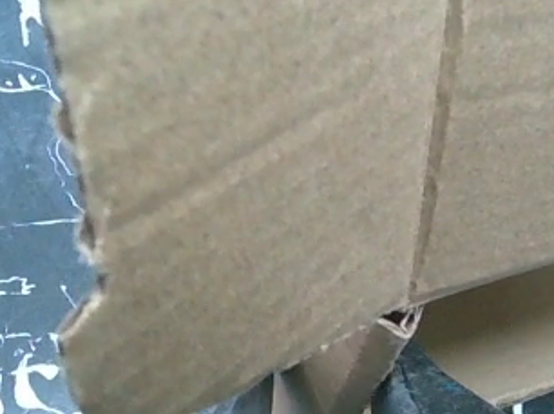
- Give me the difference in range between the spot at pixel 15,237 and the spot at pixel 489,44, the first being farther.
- 0.128 m
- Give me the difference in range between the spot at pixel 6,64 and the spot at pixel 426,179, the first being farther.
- 0.177 m
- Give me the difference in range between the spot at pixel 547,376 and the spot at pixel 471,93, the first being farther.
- 0.098 m
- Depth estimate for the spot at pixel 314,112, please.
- 0.068 m
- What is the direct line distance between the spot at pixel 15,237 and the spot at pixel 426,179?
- 0.157 m
